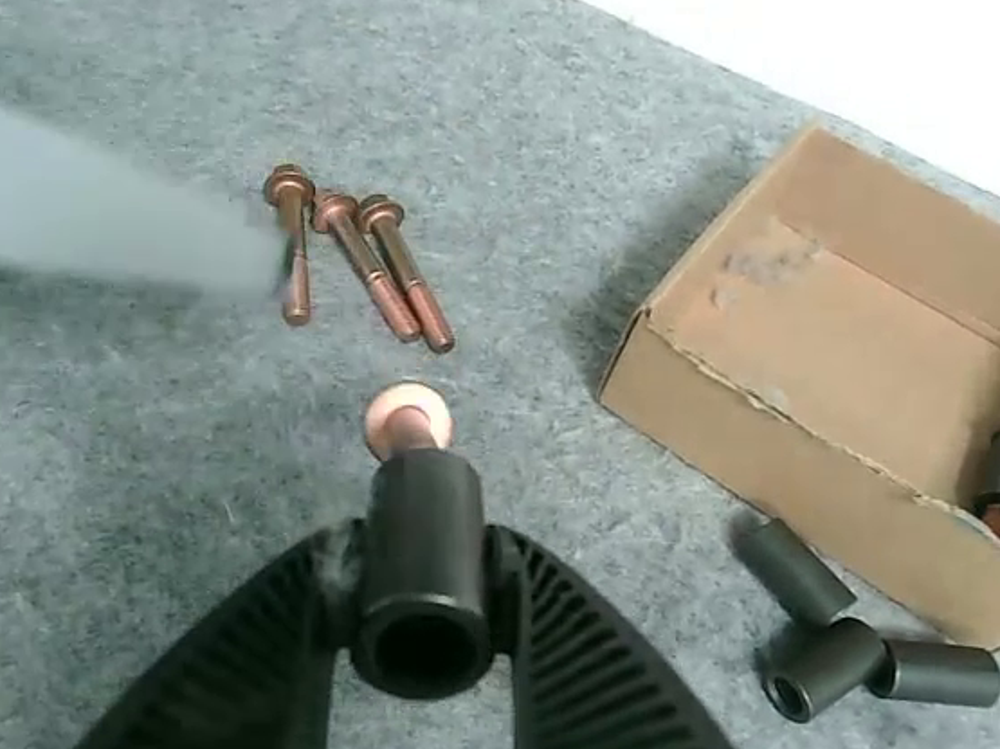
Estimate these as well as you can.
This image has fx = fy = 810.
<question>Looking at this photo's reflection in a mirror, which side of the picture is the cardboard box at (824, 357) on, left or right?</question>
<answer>Left.</answer>
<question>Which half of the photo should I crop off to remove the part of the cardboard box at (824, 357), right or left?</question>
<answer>Right.</answer>
